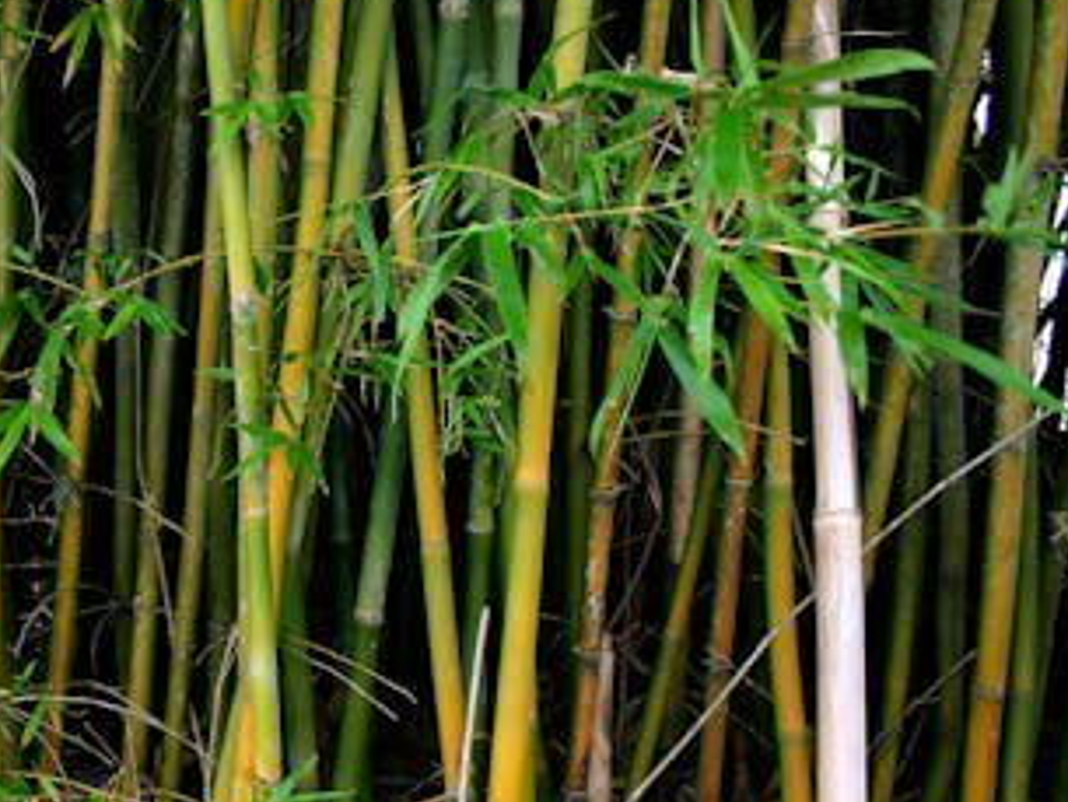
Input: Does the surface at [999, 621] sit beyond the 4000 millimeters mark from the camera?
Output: no
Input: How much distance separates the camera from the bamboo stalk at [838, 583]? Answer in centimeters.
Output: 239.1 centimeters
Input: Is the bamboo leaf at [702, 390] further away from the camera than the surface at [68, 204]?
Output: no
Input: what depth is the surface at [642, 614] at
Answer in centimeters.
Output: 298.9 centimeters
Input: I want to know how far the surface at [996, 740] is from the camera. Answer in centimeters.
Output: 265.0 centimeters
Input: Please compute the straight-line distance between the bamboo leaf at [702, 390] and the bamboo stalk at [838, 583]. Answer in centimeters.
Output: 49.5 centimeters
